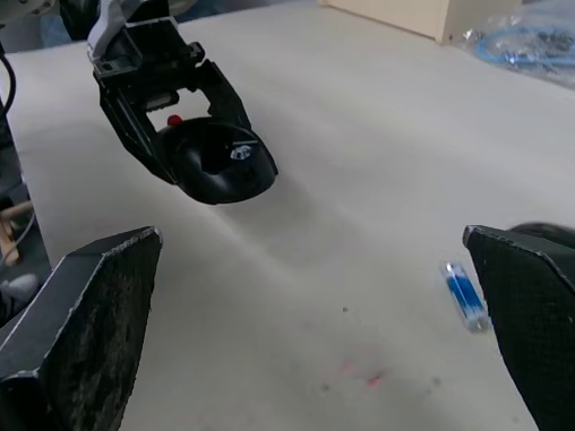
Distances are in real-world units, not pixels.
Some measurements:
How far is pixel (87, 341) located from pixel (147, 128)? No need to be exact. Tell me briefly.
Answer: Somewhere around 224 mm.
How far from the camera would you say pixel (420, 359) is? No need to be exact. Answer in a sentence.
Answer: Its depth is about 239 mm.
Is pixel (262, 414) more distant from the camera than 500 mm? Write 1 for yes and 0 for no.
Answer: 0
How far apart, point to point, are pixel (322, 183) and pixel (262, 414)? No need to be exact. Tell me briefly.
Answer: Just about 202 mm.
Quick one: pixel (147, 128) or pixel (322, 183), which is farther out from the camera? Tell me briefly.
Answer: Farther: pixel (322, 183)
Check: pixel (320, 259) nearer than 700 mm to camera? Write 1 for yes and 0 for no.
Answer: 1
